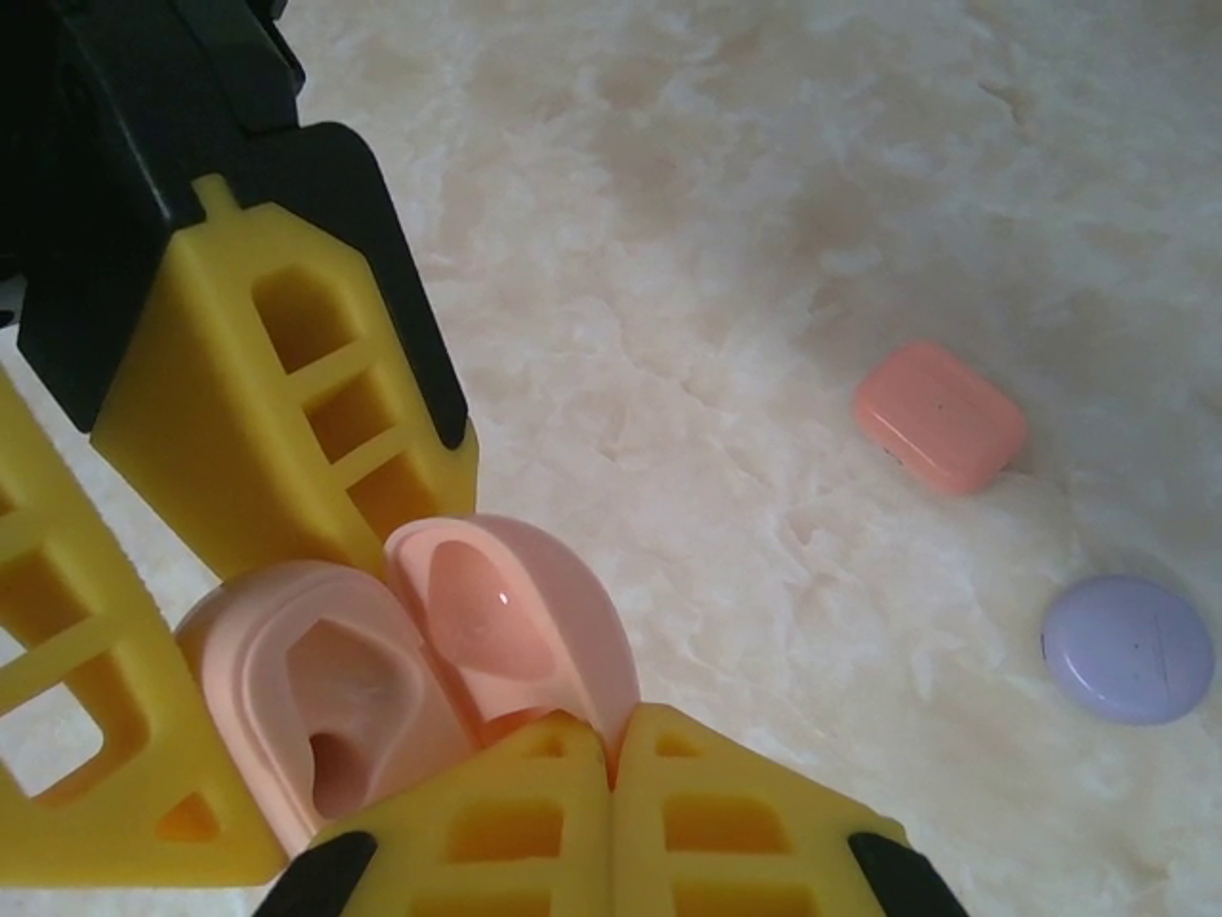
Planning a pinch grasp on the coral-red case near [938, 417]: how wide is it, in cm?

About 5.9 centimeters across.

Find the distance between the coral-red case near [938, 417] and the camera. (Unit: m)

It's roughly 0.280 meters from the lens.

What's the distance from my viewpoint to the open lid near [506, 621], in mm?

Maybe 83 millimeters.

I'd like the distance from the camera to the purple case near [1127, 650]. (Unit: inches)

9.6 inches.

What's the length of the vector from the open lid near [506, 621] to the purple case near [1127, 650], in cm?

Looks like 24.5 centimeters.

